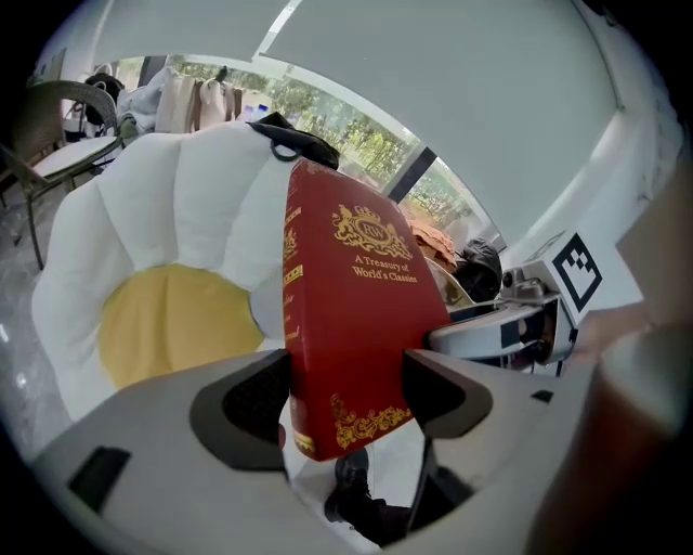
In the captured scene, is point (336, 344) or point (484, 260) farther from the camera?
point (484, 260)

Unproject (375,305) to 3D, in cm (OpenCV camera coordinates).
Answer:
(1.9, 2.1, 10.6)

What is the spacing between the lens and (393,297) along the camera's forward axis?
0.378 feet

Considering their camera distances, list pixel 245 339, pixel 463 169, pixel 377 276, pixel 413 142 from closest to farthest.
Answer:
pixel 377 276 → pixel 245 339 → pixel 463 169 → pixel 413 142

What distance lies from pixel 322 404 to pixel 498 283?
1094mm

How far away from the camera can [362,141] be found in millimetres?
830

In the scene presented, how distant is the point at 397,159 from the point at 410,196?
0.895 feet

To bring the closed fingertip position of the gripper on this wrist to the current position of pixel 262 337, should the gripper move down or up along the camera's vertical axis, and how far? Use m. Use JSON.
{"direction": "down", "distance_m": 0.113}

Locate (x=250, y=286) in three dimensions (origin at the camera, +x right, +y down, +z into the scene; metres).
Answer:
(-0.260, 0.036, 0.405)

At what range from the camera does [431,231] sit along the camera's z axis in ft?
2.509

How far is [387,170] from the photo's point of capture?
881 mm

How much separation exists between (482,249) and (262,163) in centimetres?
107.7

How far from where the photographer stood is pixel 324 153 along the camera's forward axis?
0.343 metres

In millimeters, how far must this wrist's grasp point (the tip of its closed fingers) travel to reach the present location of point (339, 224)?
91

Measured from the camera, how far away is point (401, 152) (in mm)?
771

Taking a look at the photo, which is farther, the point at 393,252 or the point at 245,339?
the point at 245,339

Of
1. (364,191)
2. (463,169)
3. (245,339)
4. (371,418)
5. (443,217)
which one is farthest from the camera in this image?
(443,217)

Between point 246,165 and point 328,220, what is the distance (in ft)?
1.106

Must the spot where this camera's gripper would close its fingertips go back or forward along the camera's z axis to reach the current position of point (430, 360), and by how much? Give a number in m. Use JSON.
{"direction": "back", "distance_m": 0.044}

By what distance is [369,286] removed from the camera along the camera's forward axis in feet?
0.359

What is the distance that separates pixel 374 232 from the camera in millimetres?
133

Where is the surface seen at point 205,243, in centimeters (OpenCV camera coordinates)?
(-35.4, -7.5, 33.0)

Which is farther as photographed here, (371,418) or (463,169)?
(463,169)

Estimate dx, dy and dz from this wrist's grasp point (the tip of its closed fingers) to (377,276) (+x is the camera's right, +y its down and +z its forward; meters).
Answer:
(0.014, -0.051, 0.005)

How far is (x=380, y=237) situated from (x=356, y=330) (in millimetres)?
78

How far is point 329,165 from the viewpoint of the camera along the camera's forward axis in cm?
37.8
